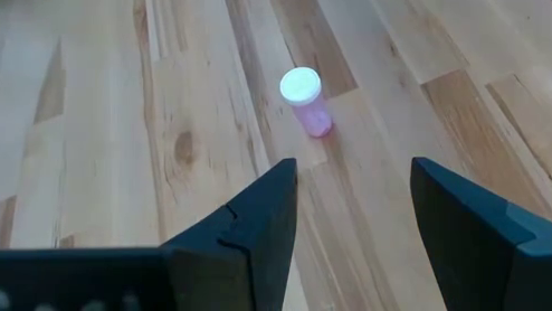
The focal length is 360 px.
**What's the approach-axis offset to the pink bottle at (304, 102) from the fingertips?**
approx. 5 inches

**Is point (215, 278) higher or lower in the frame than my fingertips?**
lower

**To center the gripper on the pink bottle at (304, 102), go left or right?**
left

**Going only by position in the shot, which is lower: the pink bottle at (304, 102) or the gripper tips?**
the gripper tips

